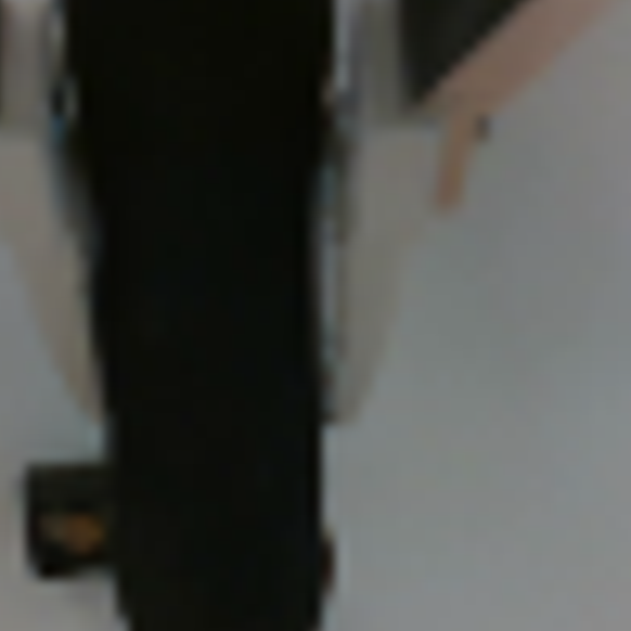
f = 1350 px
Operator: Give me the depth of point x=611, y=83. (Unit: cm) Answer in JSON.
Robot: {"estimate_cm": 38.6}
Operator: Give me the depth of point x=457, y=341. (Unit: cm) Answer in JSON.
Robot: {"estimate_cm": 40.5}
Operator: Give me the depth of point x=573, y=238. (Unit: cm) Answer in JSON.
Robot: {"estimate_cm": 40.2}
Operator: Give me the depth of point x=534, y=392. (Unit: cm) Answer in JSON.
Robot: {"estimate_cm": 41.8}
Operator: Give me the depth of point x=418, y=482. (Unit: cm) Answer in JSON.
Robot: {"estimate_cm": 42.0}
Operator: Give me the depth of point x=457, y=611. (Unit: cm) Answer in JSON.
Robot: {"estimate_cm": 44.3}
